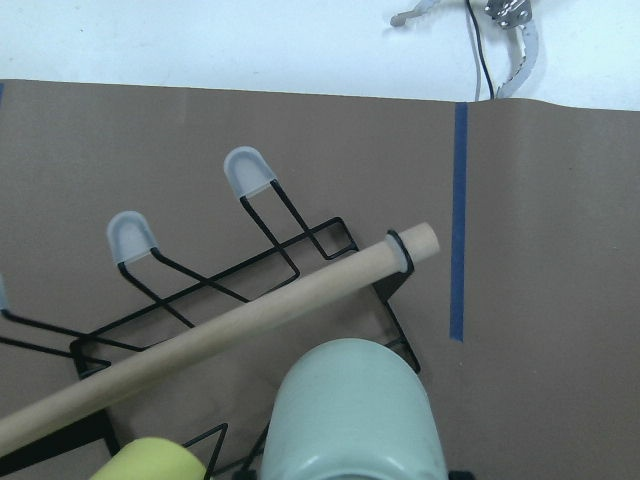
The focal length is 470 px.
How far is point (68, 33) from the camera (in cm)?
44.2
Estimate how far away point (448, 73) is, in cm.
46.8
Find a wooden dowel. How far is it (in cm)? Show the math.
Position in the image: (221, 319)
Opposite edges: (189, 331), (202, 359)
Size in the image = √((202 - 189)² + (359 - 331)²) = 31 px
Actual size ≈ 1.2 cm
Distance = focal length · actual size / size in the image = 470 · 1.2 / 31 = 18.2 cm
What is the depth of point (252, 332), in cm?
18.3
